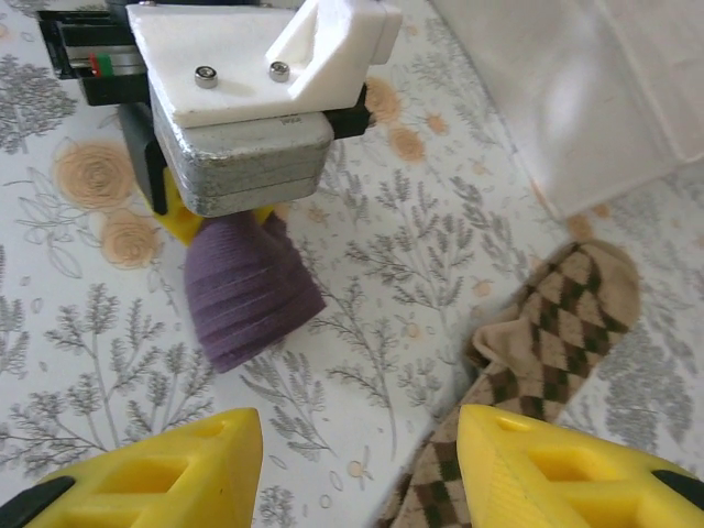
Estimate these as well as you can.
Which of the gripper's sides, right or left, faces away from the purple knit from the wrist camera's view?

right

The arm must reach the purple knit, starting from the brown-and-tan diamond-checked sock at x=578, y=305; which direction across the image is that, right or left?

left

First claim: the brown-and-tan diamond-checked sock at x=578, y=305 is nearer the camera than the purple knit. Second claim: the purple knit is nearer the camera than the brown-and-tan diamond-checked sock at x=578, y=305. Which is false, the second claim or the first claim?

the first claim

